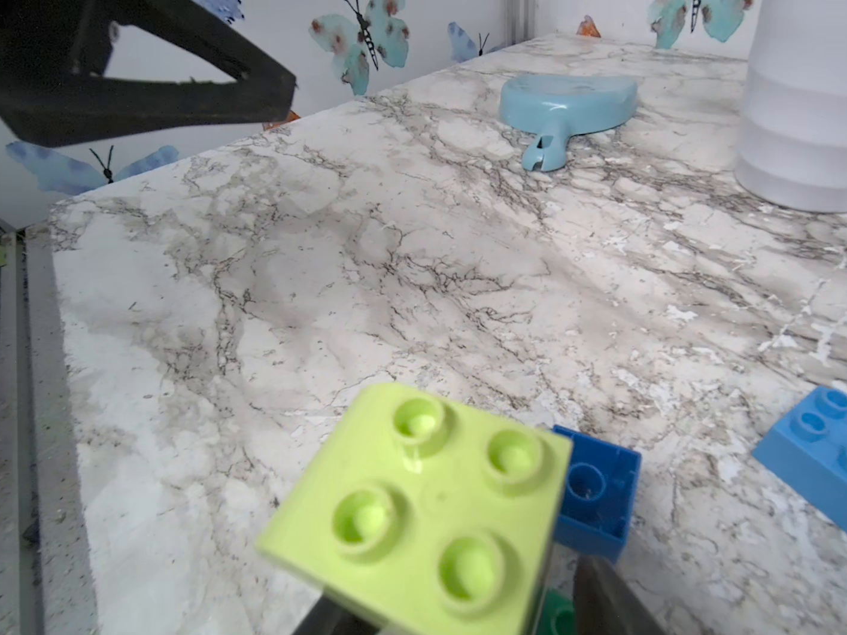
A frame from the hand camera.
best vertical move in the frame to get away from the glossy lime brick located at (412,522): down
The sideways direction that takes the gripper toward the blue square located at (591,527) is right.
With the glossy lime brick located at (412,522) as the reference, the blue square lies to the right in the picture.
